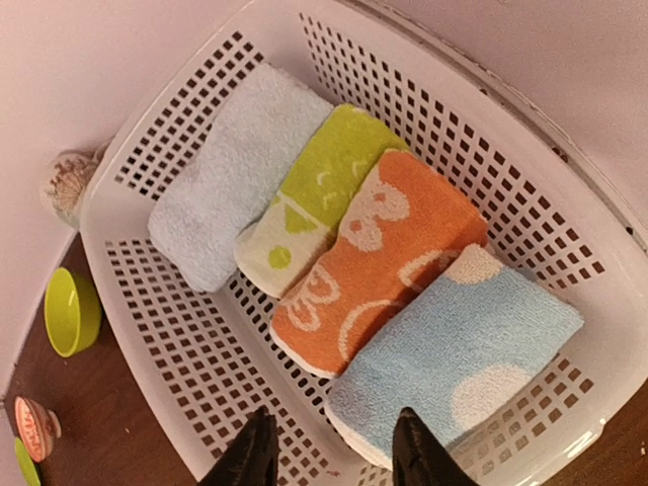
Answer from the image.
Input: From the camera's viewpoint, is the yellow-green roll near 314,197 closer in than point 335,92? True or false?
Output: True
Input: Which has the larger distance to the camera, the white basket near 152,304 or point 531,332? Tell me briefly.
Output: The white basket near 152,304 sits farther back.
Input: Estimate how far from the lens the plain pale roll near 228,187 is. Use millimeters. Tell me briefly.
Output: I'd say 238 mm.
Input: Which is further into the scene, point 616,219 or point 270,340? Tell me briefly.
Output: The more distant is point 270,340.
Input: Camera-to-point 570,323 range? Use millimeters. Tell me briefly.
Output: Maybe 138 mm.
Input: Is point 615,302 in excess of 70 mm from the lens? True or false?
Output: True
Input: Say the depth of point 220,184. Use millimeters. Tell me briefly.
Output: About 239 mm.
